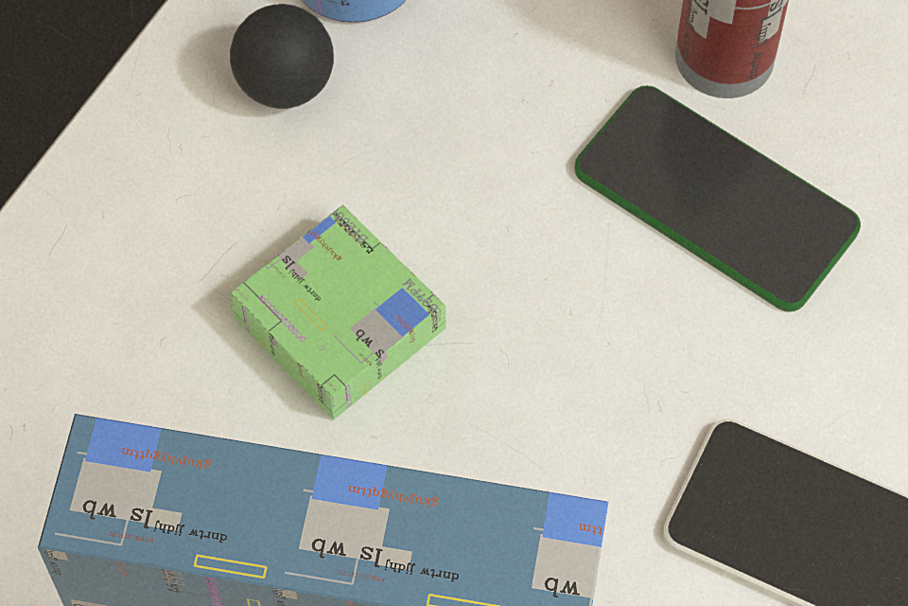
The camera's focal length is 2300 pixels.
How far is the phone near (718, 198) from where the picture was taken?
1.24 m
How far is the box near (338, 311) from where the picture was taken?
1.18 m
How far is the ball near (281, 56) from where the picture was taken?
1.23 m
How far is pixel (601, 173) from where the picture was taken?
1.25 m
